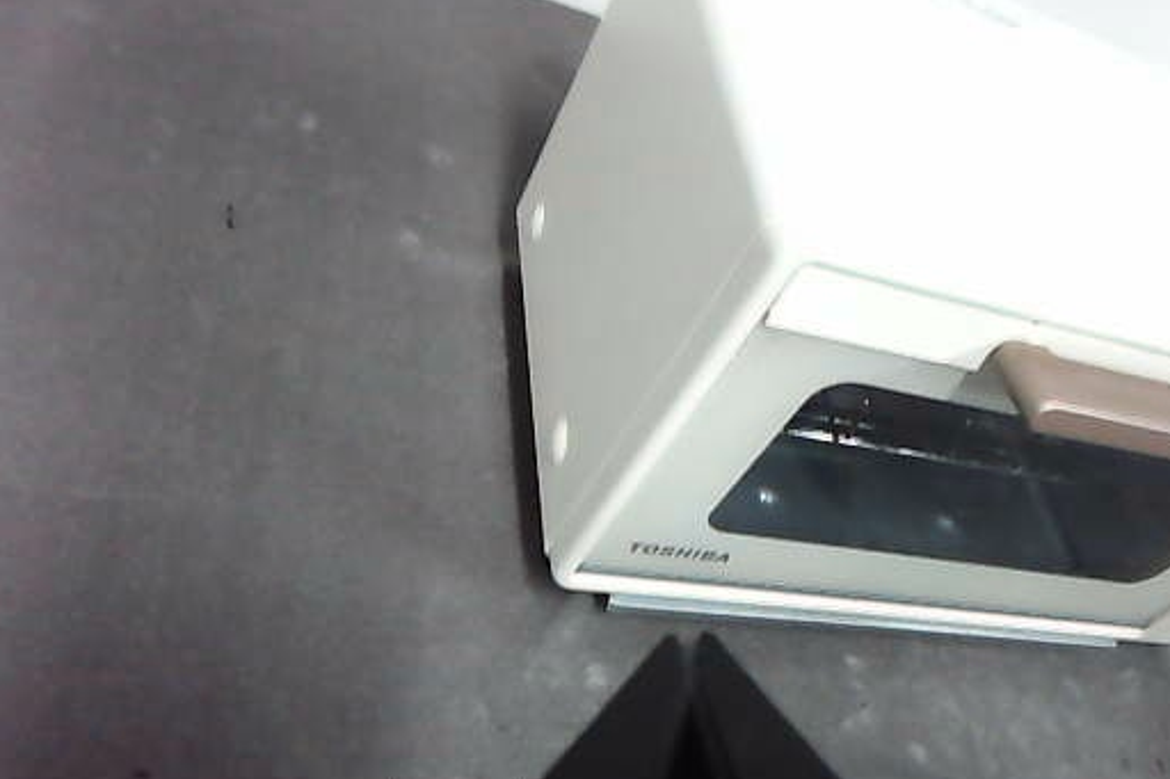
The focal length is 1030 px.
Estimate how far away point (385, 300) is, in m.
0.469
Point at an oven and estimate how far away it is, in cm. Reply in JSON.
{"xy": [903, 229], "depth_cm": 27.9}
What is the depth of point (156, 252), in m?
0.429
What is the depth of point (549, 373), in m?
0.413
